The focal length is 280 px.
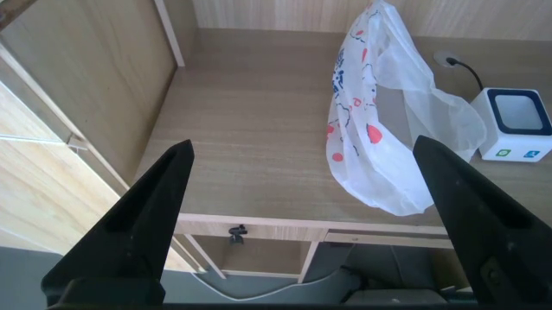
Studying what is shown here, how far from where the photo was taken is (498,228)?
0.079 meters

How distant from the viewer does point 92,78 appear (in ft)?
1.218

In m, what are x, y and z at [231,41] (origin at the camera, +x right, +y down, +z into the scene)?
(-0.101, -0.255, 0.651)

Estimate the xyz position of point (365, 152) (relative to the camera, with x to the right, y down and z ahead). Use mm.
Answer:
(126, -3, 408)

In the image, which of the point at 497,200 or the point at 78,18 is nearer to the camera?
the point at 497,200

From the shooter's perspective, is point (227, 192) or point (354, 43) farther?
point (354, 43)

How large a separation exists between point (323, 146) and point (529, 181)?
33.4 centimetres

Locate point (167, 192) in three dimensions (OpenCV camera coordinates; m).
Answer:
(-0.038, 0.013, 0.099)

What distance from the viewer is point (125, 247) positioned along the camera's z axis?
0.074 metres

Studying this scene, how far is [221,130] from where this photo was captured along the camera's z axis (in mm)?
502

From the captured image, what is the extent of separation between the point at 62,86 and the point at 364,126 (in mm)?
374

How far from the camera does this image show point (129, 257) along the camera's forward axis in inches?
2.96

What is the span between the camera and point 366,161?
16.21 inches

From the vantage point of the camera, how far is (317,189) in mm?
438

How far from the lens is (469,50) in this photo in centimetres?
64.5

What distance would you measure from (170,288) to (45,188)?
0.676 meters

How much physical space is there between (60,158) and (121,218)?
38.6 centimetres

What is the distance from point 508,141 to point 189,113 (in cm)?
52.6

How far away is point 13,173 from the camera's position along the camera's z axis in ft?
1.443

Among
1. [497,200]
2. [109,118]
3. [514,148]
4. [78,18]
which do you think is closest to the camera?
[497,200]

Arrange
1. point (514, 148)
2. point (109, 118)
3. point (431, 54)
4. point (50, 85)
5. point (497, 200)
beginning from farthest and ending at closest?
1. point (431, 54)
2. point (514, 148)
3. point (109, 118)
4. point (50, 85)
5. point (497, 200)

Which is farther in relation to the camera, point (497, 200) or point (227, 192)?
point (227, 192)

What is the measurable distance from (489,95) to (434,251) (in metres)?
0.756
